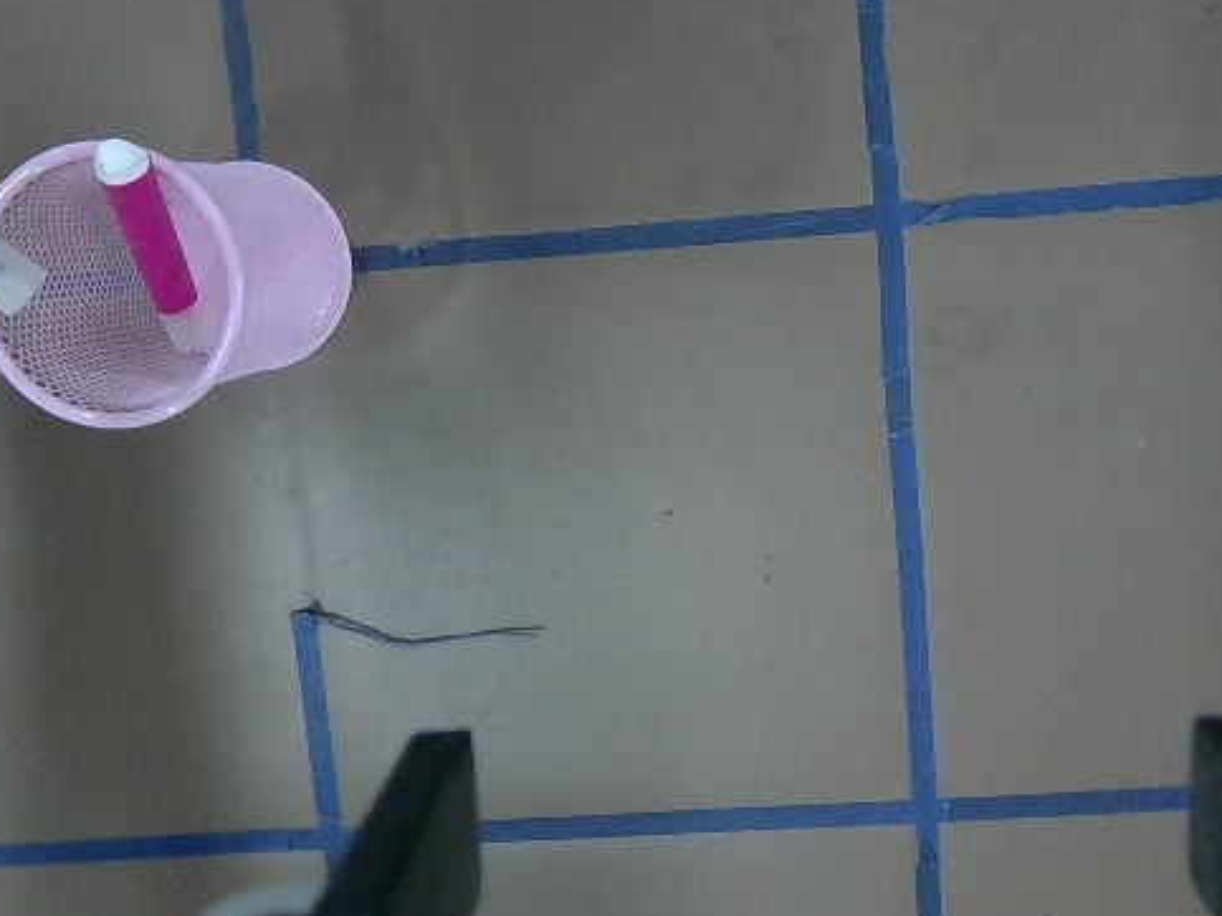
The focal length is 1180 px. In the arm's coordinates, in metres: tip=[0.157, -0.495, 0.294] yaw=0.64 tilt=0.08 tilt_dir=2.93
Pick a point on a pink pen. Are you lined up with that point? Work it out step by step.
Pink pen: at (122, 168)
Where the gripper would land: (815, 437)
Error right in the image ≈ -0.205 m
Error up in the image ≈ 0.100 m
Image right, in the arm's axes = (cos(yaw), sin(yaw)) = (cos(0.64), sin(0.64)) = (0.802, 0.597)
Image up, in the arm's axes = (-sin(yaw), cos(yaw)) = (-0.597, 0.802)
Move = error right × image right + error up × image up = -0.205 × (0.802, 0.597) + 0.100 × (-0.597, 0.802) = (-0.224, -0.042) m
Goal = tip + move = (0.157, -0.495) + (-0.224, -0.042) = (-0.067, -0.537) m
Distance to move = √((-0.224)² + (-0.042)²) = 0.228 m
Lined up (within 0.02 m)? 0.228 ≥ 0.02, so no
